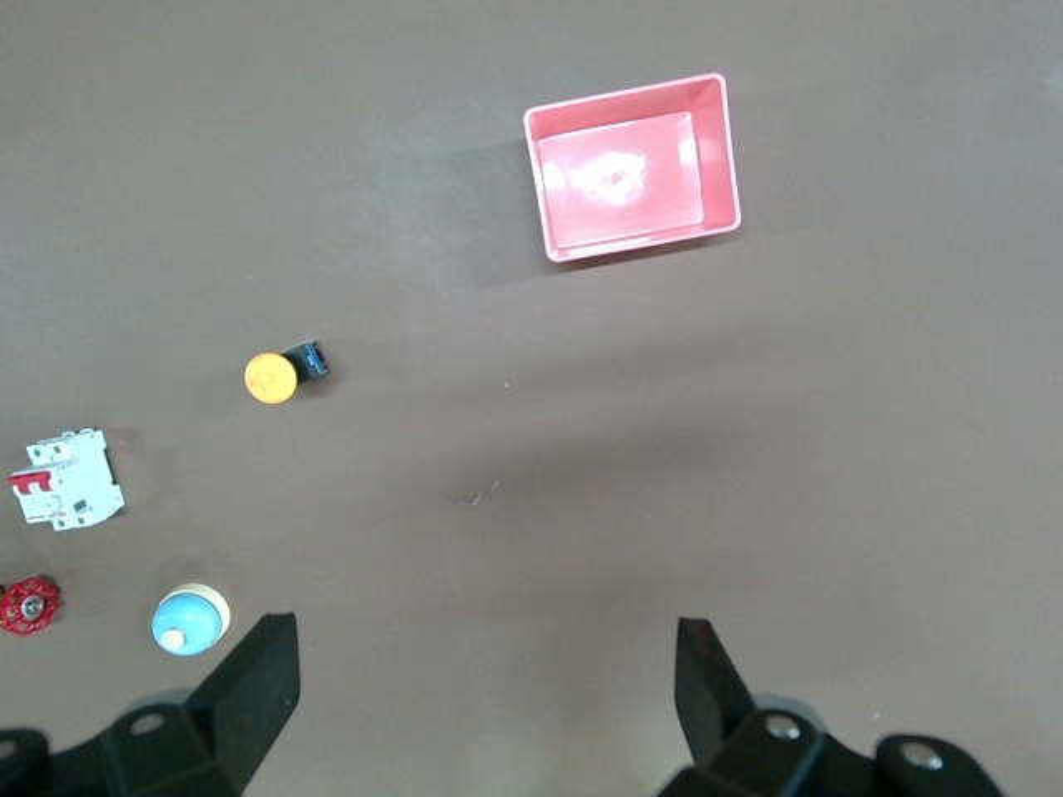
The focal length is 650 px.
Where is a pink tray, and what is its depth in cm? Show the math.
Pixel: (633, 166)
Edges: (538, 185), (730, 151)
Apparent size = √((730 - 538)² + (185 - 151)²) = 195 px
Real size ≈ 15.0 cm
Distance = focal length · real size / apparent size = 650 · 15.0 / 195 = 50.0 cm
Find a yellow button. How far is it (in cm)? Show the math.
Pixel: (271, 381)
Edges: (244, 378), (296, 378)
Apparent size = 296 - 244 = 52 px
Real size ≈ 3.9 cm
Distance = focal length · real size / apparent size = 650 · 3.9 / 52 = 48.8 cm
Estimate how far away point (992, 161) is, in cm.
52.7
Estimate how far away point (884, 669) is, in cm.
62.9
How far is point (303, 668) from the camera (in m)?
0.62
